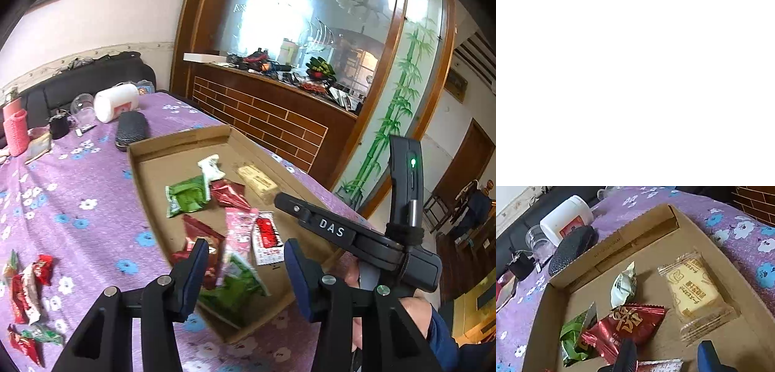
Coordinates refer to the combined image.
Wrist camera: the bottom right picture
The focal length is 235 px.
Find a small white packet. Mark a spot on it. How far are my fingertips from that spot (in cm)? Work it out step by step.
Where the fingertips would meet: at (667, 350), depth ≈ 12.9 cm
Small white packet: at (625, 284), depth ≈ 23.5 cm
Ahead = object depth - fingertip depth = 23.5 - 12.9 = 10.6 cm
Right of the fingertips ≈ -4.1 cm
Down from the fingertips ≈ -3.8 cm
Straight-line distance = √(ahead² + right² + down²) = √(10.6² + (-4.1)² + (-3.8)²) = 12.0 cm
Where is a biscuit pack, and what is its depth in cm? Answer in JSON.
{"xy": [695, 289], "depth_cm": 19.5}
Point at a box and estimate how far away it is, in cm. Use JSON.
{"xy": [745, 311], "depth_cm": 16.0}
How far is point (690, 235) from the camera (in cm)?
25.3
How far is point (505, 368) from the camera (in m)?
0.270
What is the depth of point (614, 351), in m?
0.165
